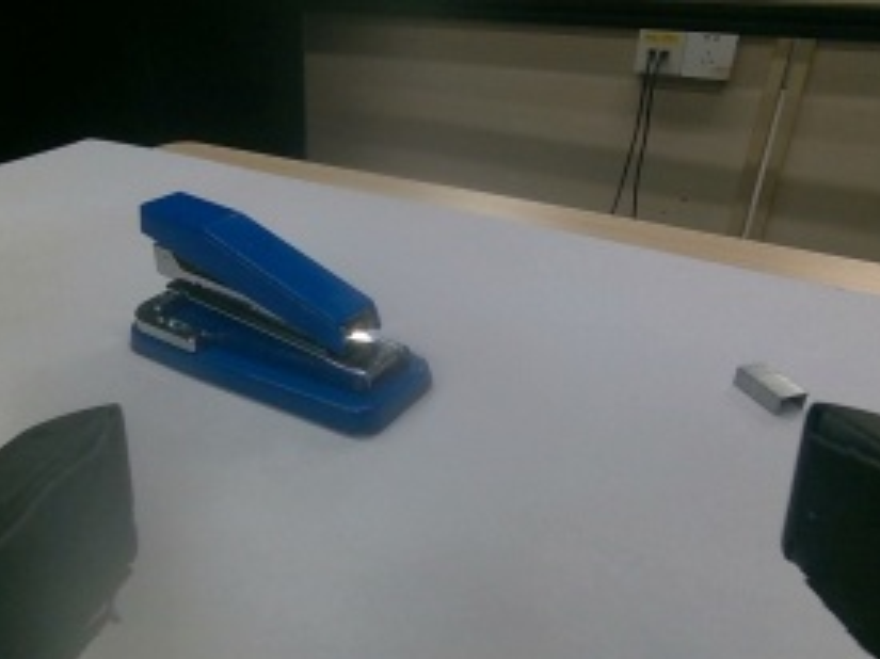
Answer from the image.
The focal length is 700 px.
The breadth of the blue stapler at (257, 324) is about 6.0 cm.
